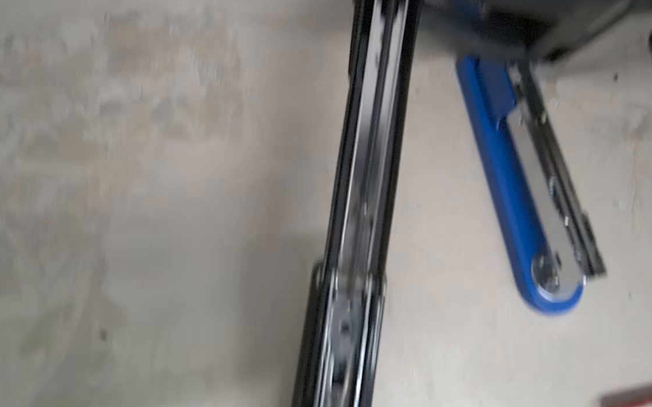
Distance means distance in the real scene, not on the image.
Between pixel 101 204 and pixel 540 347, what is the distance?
24.5 cm

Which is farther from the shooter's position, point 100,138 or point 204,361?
point 100,138

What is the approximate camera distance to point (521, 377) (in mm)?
202

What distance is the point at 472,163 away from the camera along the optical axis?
9.29 inches

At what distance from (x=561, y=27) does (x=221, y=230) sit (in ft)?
0.555

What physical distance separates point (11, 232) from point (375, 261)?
18.1 centimetres

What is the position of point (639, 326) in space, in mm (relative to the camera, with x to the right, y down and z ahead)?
(183, 68, 219)

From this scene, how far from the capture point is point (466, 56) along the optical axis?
24.6 cm

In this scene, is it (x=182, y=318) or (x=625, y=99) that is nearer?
(x=182, y=318)

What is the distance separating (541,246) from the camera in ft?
0.688

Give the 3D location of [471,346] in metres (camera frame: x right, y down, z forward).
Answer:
(0.078, 0.073, 0.203)

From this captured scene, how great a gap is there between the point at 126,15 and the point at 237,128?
0.297 feet

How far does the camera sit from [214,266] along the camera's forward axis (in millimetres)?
199

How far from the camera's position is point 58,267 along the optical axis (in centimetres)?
19.0

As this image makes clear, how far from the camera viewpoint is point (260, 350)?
0.622ft

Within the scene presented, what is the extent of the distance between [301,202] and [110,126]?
0.355 feet

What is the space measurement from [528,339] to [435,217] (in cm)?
8.1

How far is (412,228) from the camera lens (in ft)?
0.717

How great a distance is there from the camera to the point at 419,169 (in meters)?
0.230

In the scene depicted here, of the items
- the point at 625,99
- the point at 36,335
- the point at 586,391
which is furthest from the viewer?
the point at 625,99

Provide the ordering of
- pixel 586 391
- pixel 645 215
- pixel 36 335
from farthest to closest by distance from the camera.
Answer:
pixel 645 215 → pixel 586 391 → pixel 36 335

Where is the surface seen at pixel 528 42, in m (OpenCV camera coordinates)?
(0.087, -0.064, 0.171)

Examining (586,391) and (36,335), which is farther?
(586,391)
